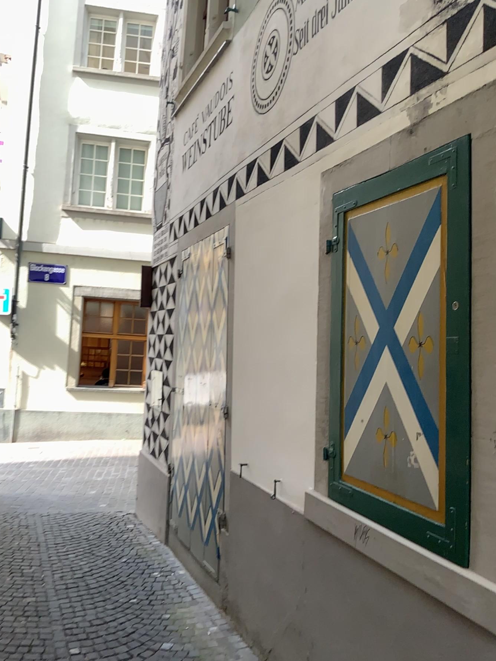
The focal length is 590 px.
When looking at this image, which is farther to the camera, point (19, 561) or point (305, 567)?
point (19, 561)

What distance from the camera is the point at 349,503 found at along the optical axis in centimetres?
278

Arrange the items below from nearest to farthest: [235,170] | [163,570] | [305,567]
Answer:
[305,567]
[235,170]
[163,570]

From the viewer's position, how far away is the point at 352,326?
283 centimetres

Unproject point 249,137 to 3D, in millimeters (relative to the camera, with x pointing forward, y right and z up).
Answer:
(4138, 11, 1366)

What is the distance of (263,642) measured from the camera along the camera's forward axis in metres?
3.62

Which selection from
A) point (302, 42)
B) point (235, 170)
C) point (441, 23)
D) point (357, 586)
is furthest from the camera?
point (235, 170)

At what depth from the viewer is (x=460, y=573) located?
2.04 metres

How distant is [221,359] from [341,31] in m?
2.48

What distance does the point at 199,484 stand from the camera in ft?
16.0

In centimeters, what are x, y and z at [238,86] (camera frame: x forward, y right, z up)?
(447, -7, 186)

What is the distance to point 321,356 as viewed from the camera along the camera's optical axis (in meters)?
3.09

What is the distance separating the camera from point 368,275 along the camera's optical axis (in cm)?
269

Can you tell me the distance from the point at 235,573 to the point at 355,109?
308 centimetres

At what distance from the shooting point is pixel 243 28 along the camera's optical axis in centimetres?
446

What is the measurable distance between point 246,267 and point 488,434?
2.42 m

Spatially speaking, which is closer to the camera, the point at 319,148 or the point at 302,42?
the point at 319,148

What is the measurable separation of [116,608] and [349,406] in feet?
7.96

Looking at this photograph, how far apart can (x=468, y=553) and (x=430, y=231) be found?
3.88 ft

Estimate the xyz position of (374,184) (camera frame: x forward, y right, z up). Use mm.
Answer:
(2672, 575, 665)

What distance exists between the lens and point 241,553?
4.04 metres

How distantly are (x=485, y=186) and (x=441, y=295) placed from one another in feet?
1.40

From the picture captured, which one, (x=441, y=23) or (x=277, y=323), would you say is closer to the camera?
(x=441, y=23)
